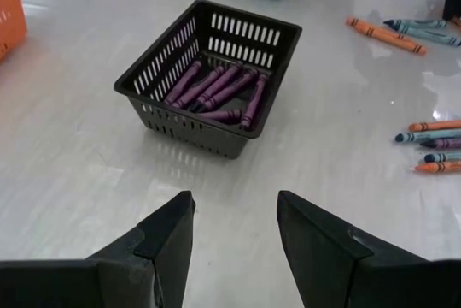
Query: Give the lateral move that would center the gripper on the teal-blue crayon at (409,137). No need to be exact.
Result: 18 centimetres to the right
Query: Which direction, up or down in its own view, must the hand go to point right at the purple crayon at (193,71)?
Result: up
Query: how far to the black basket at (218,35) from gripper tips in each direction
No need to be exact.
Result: 0 centimetres to the left, 8 centimetres up and 23 centimetres forward
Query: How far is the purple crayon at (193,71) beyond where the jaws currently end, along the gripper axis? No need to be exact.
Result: 21 centimetres
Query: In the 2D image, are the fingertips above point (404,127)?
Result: no
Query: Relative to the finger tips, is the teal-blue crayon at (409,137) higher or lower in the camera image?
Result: higher
